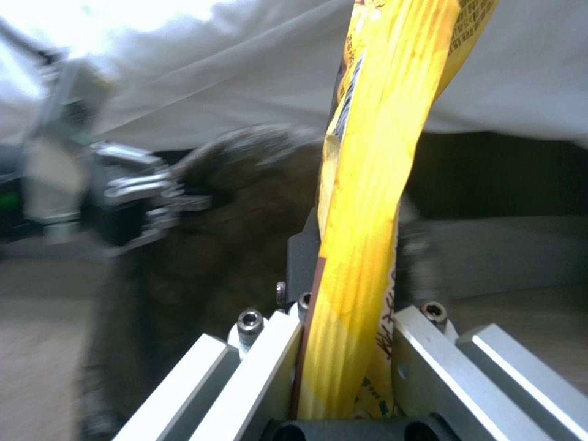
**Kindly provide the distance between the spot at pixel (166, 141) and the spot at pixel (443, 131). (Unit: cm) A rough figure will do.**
My estimate is 44 centimetres.

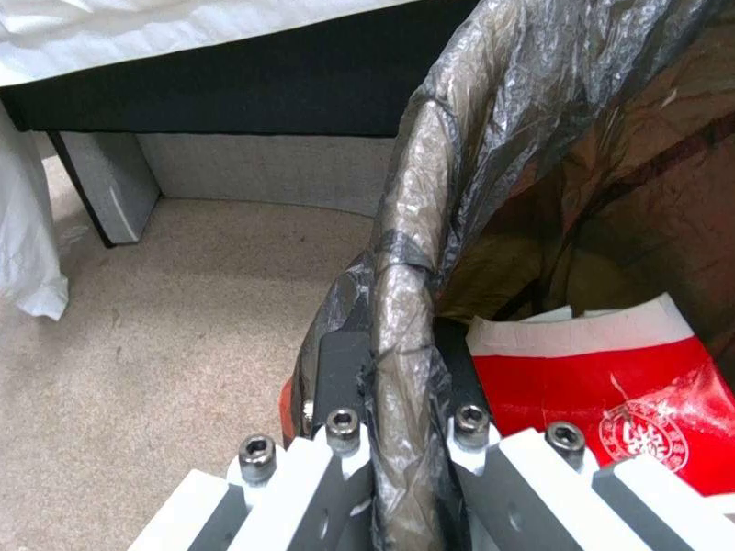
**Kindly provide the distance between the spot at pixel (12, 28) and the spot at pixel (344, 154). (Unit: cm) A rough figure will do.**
My estimate is 38 centimetres.

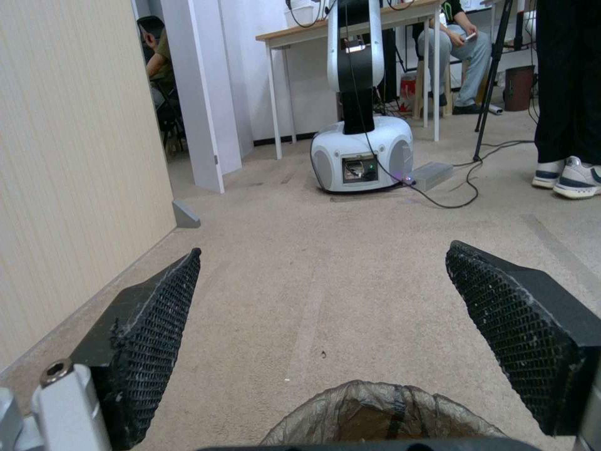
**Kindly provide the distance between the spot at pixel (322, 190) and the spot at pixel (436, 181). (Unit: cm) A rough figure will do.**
My estimate is 55 centimetres.

